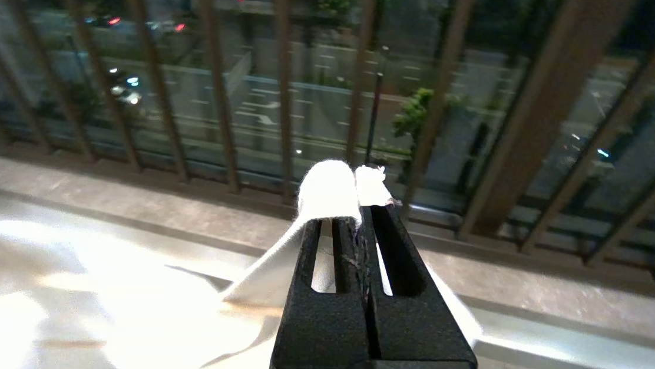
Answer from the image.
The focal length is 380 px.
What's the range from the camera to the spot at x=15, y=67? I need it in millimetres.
808mm.
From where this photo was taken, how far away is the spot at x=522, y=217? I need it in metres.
0.793m.
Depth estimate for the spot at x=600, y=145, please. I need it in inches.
23.6in.
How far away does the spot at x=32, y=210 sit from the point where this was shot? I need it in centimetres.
97.8cm.
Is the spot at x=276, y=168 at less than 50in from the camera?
Yep.
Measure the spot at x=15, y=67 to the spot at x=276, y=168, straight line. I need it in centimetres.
61.3cm.
